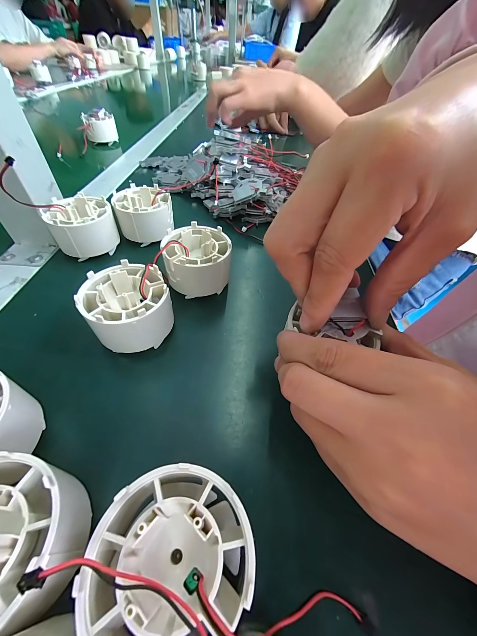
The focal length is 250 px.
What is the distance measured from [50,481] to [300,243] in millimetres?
128

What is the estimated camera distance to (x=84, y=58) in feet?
3.796

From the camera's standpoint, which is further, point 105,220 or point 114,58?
point 114,58

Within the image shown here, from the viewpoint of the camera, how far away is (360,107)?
596mm

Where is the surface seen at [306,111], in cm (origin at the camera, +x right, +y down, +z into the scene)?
(9.3, -28.3, 34.1)

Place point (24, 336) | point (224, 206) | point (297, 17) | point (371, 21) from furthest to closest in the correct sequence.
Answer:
point (297, 17) → point (371, 21) → point (224, 206) → point (24, 336)

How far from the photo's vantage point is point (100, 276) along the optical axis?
0.160m

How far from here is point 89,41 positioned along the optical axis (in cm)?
146.1

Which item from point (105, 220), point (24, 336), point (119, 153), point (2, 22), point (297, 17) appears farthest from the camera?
point (297, 17)

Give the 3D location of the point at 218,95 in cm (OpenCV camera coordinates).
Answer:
(-2.6, -30.0, 33.6)

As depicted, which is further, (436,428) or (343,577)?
(343,577)

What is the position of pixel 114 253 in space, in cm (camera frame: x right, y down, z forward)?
(-11.6, -6.0, 23.3)

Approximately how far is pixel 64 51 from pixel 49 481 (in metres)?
1.753

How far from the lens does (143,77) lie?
4.778 feet

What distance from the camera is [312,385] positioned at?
9.9cm

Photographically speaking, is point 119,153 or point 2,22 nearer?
point 119,153

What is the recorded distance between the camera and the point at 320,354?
0.351 feet

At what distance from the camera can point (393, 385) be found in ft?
0.286

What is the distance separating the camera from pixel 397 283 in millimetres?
115

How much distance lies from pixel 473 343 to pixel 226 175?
0.278 metres

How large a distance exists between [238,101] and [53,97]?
0.988 metres

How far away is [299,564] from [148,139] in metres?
0.582

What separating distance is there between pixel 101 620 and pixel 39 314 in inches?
7.04
